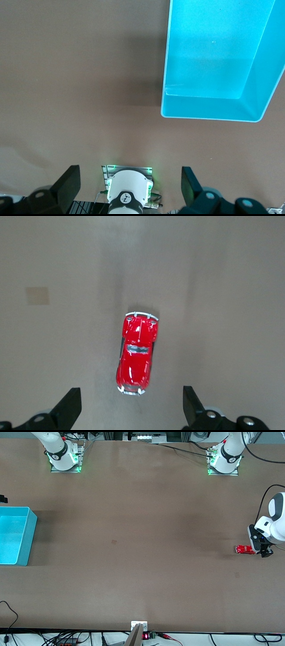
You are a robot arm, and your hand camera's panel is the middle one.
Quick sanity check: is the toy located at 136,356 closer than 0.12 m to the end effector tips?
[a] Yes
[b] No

[a] Yes

